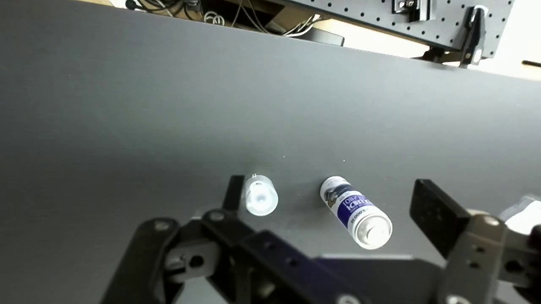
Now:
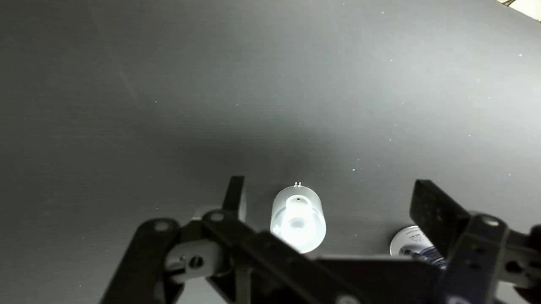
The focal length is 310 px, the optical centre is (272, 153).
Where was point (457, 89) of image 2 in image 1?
[325, 94]
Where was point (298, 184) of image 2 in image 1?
[255, 175]
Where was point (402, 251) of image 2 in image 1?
[325, 194]
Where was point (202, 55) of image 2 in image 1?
[173, 117]
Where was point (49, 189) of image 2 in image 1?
[94, 231]
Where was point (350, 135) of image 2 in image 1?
[275, 137]
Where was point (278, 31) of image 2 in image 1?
[214, 91]
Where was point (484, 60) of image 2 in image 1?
[333, 74]
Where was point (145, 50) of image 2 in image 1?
[136, 124]
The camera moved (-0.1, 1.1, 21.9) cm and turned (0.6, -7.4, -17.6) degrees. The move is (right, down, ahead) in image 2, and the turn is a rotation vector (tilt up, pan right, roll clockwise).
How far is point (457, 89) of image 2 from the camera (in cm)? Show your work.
Same point in image 1: (325, 94)
Lens distortion: small
Corrected for the turn = (325, 94) rotated by (-0.6, 7.4, 17.6) degrees = (382, 121)
Disparity in x = 382 - 457 = -75 px
Pixels from centre = 382 - 272 = 110 px
Depth = (focal length × move right - pixels from centre × move ahead) / disparity = (310 × (-0.1) - 110 × 21.9) / (-75) = (-31 - 2409) / (-75) = -2440 / (-75) = 32.5 cm
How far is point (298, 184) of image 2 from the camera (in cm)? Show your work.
Same point in image 1: (255, 175)
Lens distortion: small
Corrected for the turn = (255, 175) rotated by (-0.6, 7.4, 17.6) degrees = (288, 178)
Disparity in x = 288 - 298 = -10 px
Pixels from centre = 288 - 272 = 16 px
Depth = (focal length × move right - pixels from centre × move ahead) / disparity = (310 × (-0.1) - 16 × 21.9) / (-10) = (-31 - 350.4) / (-10) = -381.4 / (-10) = 38.1 cm
